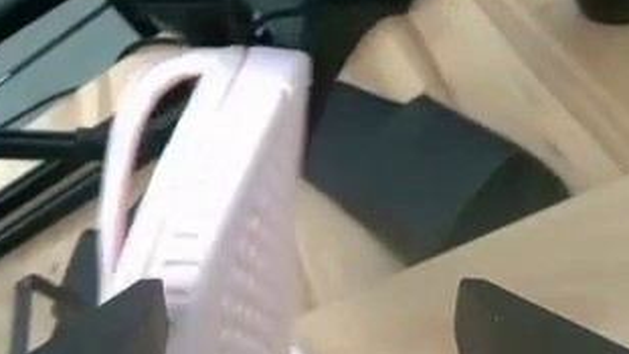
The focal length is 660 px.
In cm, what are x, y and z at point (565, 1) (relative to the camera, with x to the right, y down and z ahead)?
(18.5, -13.0, 50.3)

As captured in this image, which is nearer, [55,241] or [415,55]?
[415,55]

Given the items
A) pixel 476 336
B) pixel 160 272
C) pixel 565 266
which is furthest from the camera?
pixel 565 266

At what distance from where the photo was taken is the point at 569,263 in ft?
1.13

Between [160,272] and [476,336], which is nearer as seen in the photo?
[476,336]

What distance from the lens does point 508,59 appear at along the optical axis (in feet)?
1.62

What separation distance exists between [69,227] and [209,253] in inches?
21.37

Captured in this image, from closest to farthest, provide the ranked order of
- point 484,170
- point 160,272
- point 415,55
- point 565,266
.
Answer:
point 160,272 < point 565,266 < point 484,170 < point 415,55

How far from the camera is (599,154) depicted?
421 millimetres

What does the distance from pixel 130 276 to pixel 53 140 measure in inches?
19.61

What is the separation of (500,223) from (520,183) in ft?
0.09

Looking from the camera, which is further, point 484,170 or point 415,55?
point 415,55

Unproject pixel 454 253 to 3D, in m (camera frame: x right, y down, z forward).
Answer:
(0.077, 0.043, 0.374)

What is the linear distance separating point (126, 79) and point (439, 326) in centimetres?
48.3

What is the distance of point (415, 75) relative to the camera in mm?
528

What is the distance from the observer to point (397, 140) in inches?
17.07

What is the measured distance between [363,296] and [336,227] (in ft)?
0.34

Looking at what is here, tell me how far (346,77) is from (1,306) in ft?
1.28

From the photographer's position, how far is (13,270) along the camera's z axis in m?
0.63

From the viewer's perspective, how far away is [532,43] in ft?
1.62

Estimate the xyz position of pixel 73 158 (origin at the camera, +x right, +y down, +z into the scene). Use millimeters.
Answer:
(-222, -17, 586)

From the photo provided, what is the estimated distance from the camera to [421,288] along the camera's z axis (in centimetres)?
37.2

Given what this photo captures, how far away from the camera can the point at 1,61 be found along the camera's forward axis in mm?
2987
